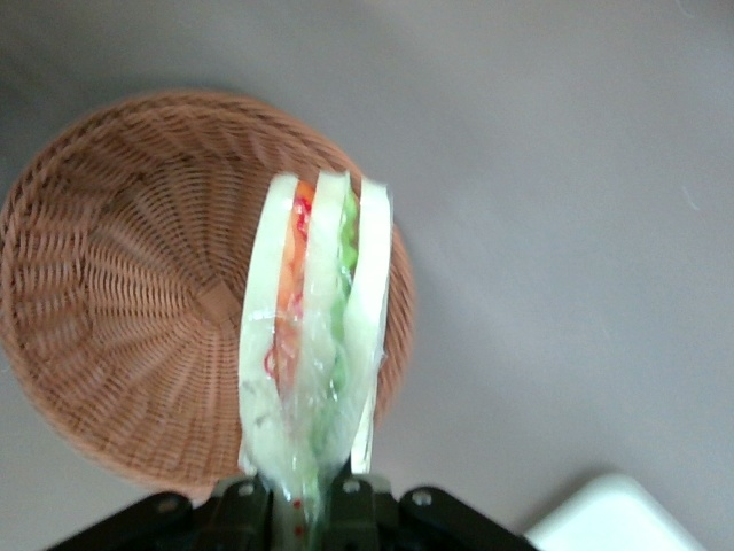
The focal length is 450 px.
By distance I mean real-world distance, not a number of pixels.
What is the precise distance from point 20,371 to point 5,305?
48 millimetres

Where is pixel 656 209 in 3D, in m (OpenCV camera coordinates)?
(0.224, -0.056, 0.346)

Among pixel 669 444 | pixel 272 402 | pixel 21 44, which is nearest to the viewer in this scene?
pixel 272 402

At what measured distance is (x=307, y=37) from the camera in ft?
1.039

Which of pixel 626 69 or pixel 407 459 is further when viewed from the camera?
pixel 407 459

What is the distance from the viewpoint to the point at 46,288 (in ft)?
1.033

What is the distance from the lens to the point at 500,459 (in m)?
0.391

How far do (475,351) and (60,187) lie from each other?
12.79 inches

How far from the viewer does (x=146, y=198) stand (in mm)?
323

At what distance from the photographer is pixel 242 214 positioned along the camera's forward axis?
1.077 feet

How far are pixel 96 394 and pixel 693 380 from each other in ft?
1.599

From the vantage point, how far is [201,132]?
0.291 meters

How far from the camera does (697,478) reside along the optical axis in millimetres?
398

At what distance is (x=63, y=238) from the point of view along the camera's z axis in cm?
31.3

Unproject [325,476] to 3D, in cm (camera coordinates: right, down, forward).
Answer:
(-1.2, 5.3, 12.1)

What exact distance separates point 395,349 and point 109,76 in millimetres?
284

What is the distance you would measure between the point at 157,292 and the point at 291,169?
0.459 ft

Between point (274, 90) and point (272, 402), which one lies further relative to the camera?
point (274, 90)

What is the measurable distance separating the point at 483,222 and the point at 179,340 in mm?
255

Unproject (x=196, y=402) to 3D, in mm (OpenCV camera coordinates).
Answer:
(-140, 98, 359)

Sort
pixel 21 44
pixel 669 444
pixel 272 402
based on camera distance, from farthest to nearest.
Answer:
pixel 669 444, pixel 21 44, pixel 272 402

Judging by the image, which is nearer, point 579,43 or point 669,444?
point 579,43

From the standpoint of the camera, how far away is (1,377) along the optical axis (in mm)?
367
